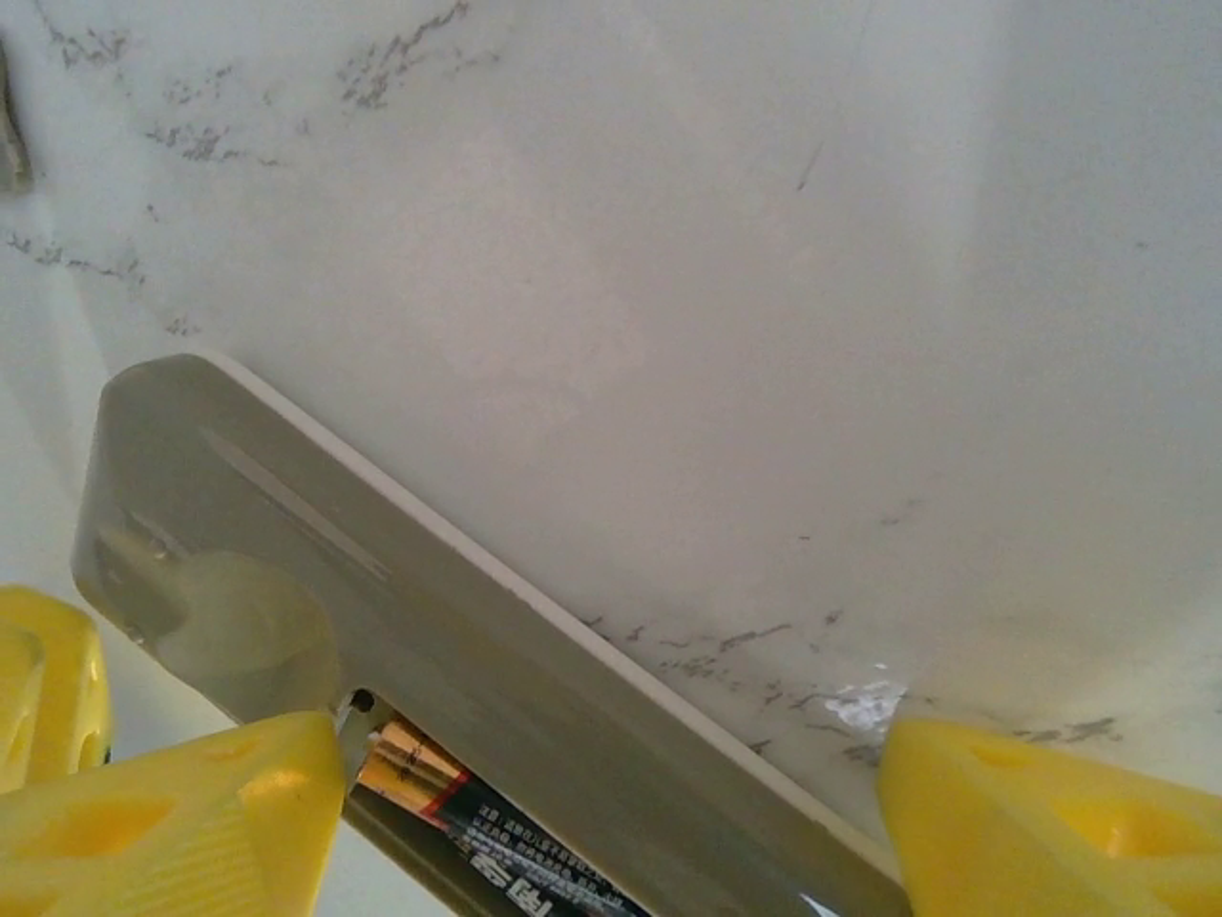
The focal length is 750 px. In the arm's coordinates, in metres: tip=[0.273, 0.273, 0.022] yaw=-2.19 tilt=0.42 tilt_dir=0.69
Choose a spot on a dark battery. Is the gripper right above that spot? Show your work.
Dark battery: at (487, 841)
Going straight down, the gripper lands at: (615, 755)
Offset right in the picture ~ -0.013 m
Offset up in the picture ~ -0.012 m
Picture right, in the arm's axes = (cos(yaw), sin(yaw)) = (cos(-2.19), sin(-2.19)) = (-0.580, -0.814)
Picture up, in the arm's axes = (-sin(yaw), cos(yaw)) = (0.814, -0.580)
Move = offset right * picture right + offset up * picture up = -0.013 * (-0.580, -0.814) + (-0.012) * (0.814, -0.580) = (-0.002, 0.018) m
New position = tip + move = (0.273, 0.273) + (-0.002, 0.018) = (0.271, 0.291) m
Length of the move = sqrt((-0.002)**2 + 0.018**2) = 0.018 m
Lined up (within 0.02 m)? 0.018 < 0.02, so yes
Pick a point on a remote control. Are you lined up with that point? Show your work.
Remote control: at (384, 575)
Going straight down, the gripper lands at: (615, 755)
Offset right in the picture ~ -0.029 m
Offset up in the picture ~ 0.021 m
Picture right, in the arm's axes = (cos(yaw), sin(yaw)) = (cos(-2.19), sin(-2.19)) = (-0.580, -0.814)
Picture up, in the arm's axes = (-sin(yaw), cos(yaw)) = (0.814, -0.580)
Move = offset right * picture right + offset up * picture up = -0.029 * (-0.580, -0.814) + 0.021 * (0.814, -0.580) = (0.034, 0.011) m
New position = tip + move = (0.273, 0.273) + (0.034, 0.011) = (0.307, 0.284) m
Length of the move = sqrt(0.034**2 + 0.011**2) = 0.036 m
Lined up (within 0.02 m)? 0.036 >= 0.02, so no
